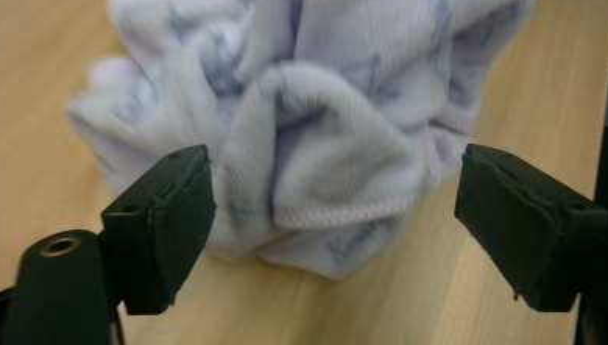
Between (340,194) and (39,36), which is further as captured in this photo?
(39,36)

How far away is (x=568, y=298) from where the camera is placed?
2.72 inches

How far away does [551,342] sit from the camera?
15.0 centimetres

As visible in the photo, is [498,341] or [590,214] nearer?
[590,214]

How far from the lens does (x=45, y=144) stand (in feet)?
0.66

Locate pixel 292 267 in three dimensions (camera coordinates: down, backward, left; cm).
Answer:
(4.7, -16.7, 0.6)

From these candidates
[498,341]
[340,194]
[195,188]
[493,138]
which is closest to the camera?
[195,188]

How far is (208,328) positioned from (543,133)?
0.22 meters

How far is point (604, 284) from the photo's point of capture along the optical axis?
0.06 meters

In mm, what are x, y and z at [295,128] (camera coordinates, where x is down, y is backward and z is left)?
(-15, -118, 3)

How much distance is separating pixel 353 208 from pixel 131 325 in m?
0.12

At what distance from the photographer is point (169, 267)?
76mm

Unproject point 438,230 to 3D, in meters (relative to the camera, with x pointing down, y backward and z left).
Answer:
(0.030, -0.175, -0.070)

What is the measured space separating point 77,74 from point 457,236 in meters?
0.26

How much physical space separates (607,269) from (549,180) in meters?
0.02

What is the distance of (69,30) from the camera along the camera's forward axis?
24.7 cm

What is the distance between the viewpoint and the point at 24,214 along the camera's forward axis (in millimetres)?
181

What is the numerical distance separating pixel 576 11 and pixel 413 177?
0.813ft

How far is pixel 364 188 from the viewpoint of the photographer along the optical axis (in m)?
0.12

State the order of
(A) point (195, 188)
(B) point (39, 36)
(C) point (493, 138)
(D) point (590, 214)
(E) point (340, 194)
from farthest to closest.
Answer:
(B) point (39, 36), (C) point (493, 138), (E) point (340, 194), (A) point (195, 188), (D) point (590, 214)

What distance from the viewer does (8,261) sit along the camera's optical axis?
0.557ft

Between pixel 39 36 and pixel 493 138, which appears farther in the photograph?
pixel 39 36

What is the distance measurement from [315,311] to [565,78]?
0.728 ft
